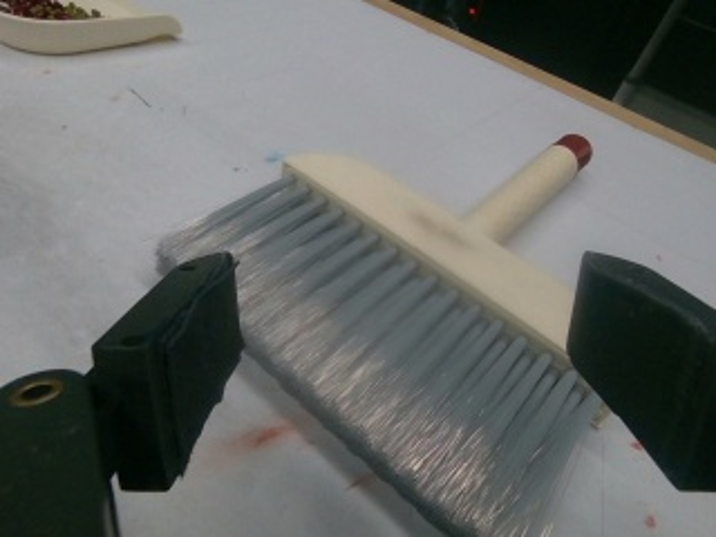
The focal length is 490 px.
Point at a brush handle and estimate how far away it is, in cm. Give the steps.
Position in the image: (515, 200)
Endpoints: (518, 172), (545, 203)
Size in the image = √((545 - 518)² + (203 - 172)²) = 41 px
Physical size ≈ 2.1 cm
Distance from the camera = focal length · physical size / size in the image = 490 · 2.1 / 41 = 25.1 cm
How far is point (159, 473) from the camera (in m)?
0.067
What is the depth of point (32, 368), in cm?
14.5
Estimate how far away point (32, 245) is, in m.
0.178
